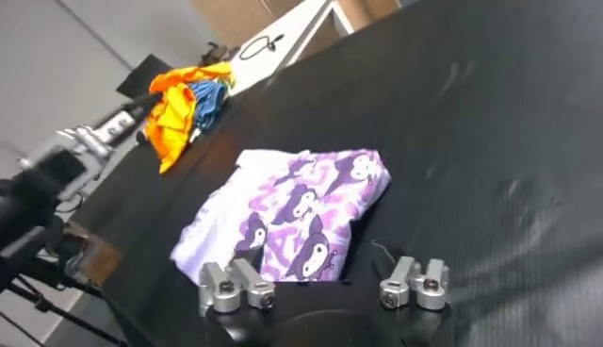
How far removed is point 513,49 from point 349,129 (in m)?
0.178

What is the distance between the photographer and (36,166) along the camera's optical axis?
0.760 ft

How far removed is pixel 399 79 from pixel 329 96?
0.126 metres

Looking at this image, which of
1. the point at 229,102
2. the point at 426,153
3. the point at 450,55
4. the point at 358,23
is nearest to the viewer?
the point at 426,153

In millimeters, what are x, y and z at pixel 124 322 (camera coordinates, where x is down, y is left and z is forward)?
(206, 256, 441)

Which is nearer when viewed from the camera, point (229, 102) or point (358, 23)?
point (229, 102)

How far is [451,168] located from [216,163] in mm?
476

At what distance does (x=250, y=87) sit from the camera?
2.734 ft

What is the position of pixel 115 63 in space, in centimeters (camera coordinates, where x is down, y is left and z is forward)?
(-119.4, 194.9, 319.2)

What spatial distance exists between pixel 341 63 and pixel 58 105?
3.333 metres

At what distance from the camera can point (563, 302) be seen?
0.490 feet

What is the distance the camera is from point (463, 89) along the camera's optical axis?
0.969 feet

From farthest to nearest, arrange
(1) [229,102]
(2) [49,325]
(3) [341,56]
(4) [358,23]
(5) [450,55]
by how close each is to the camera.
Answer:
(2) [49,325]
(4) [358,23]
(1) [229,102]
(3) [341,56]
(5) [450,55]

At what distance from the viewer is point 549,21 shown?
0.910 ft

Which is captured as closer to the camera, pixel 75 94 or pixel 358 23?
pixel 358 23

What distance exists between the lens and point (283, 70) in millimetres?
734

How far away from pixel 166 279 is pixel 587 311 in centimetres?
45.0

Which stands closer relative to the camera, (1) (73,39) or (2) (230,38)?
(2) (230,38)

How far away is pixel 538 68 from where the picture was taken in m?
0.252

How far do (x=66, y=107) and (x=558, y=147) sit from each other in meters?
3.668

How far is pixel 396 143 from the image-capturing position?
0.309 meters

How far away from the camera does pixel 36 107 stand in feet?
8.988

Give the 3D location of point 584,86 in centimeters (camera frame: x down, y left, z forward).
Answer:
(-6.5, -19.7, 21.6)
